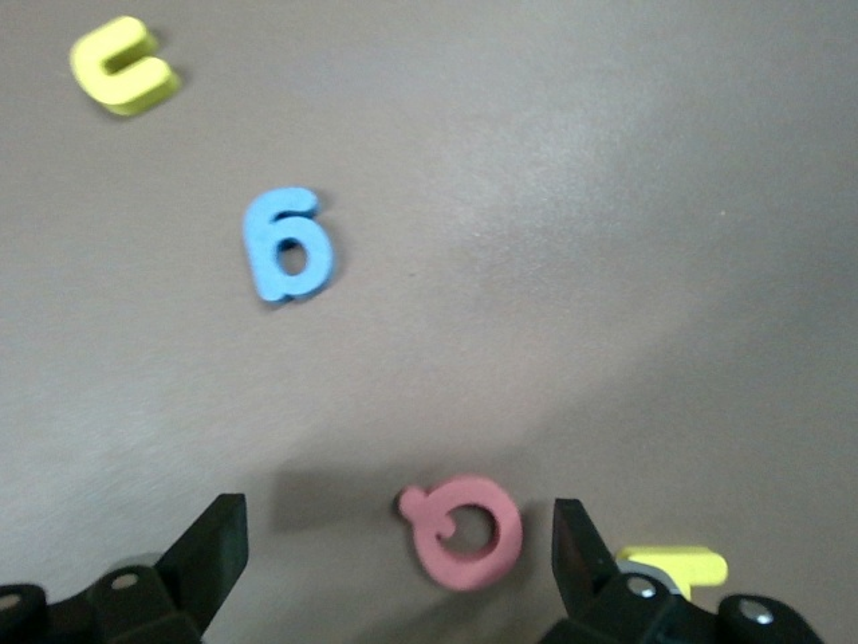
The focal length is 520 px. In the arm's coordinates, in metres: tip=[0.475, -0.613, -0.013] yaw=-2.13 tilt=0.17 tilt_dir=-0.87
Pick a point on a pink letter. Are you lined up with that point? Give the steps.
Pink letter: pixel (465, 530)
Where the gripper would land: (400, 524)
Offset right in the image ≈ 0.020 m
Offset up in the image ≈ 0.000 m
Image right, in the arm's axes = (cos(yaw), sin(yaw)) = (cos(-2.13), sin(-2.13)) = (-0.531, -0.848)
Image up, in the arm's axes = (-sin(yaw), cos(yaw)) = (0.848, -0.531)
Move = offset right × image right + offset up × image up = 0.020 × (-0.531, -0.848) + 0.000 × (0.848, -0.531) = (-0.011, -0.017) m
Target = tip + move = (0.475, -0.613) + (-0.011, -0.017) = (0.464, -0.630) m
Length of the move = √((-0.011)² + (-0.017)²) = 0.02025 m
Lined up (within 0.02 m)? 0.02025 ≥ 0.02, so no
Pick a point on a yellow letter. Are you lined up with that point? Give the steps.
Yellow letter: pixel (677, 568)
Where the gripper would land: (400, 524)
Offset right in the image ≈ 0.082 m
Offset up in the image ≈ -0.011 m
Image right, in the arm's axes = (cos(yaw), sin(yaw)) = (cos(-2.13), sin(-2.13)) = (-0.531, -0.848)
Image up, in the arm's axes = (-sin(yaw), cos(yaw)) = (0.848, -0.531)
Move = offset right × image right + offset up × image up = 0.082 × (-0.531, -0.848) + (-0.011) × (0.848, -0.531) = (-0.053, -0.064) m
Target = tip + move = (0.475, -0.613) + (-0.053, -0.064) = (0.422, -0.677) m
Length of the move = √((-0.053)² + (-0.064)²) = 0.083 m
Lined up (within 0.02 m)? 0.083 ≥ 0.02, so no
